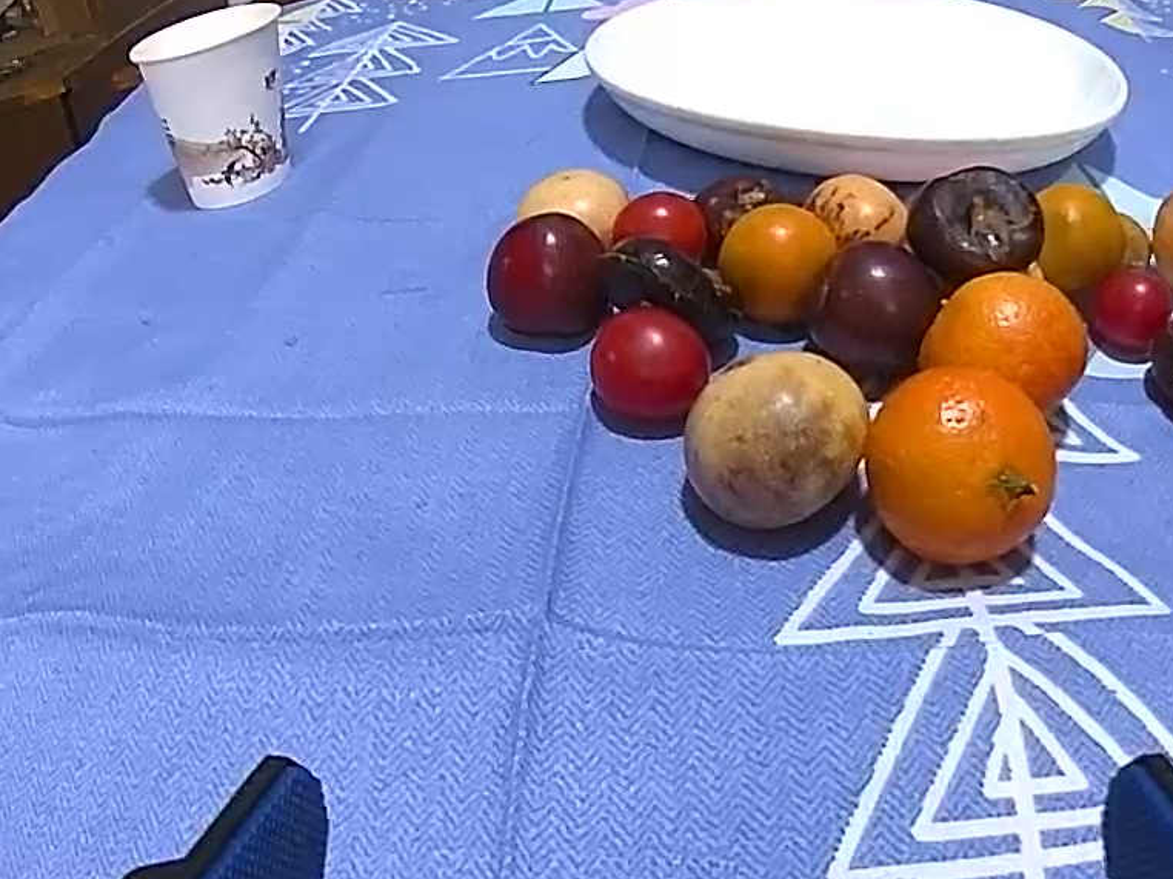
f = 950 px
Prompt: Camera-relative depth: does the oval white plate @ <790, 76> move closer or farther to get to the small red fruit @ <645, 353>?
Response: closer

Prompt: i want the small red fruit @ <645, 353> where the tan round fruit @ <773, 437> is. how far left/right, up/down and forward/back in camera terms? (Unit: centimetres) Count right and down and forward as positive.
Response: 3.2, 2.6, -3.9

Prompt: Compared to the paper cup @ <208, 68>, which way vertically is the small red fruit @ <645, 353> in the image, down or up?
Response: down

